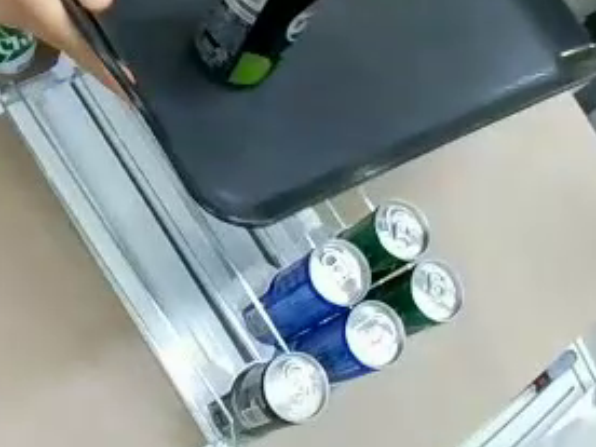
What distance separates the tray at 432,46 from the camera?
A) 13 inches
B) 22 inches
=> B) 22 inches
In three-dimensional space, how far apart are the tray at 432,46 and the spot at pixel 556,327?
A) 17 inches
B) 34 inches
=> A) 17 inches
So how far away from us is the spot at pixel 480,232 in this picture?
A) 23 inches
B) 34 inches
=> B) 34 inches
